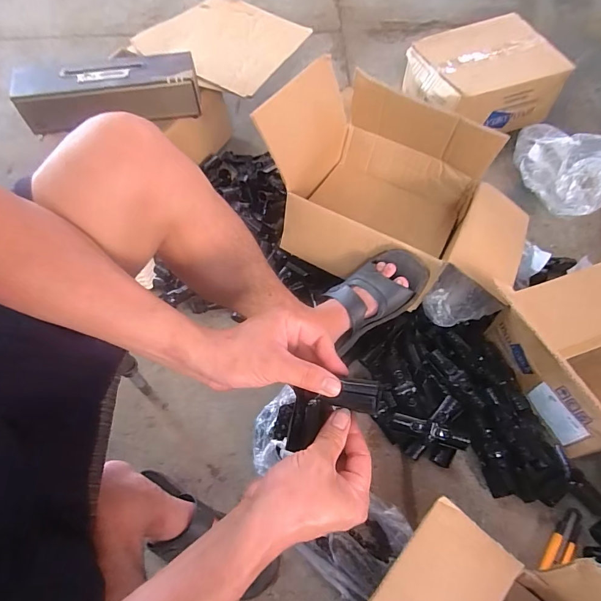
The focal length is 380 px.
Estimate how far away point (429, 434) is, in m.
0.643
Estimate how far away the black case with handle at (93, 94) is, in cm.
81.6
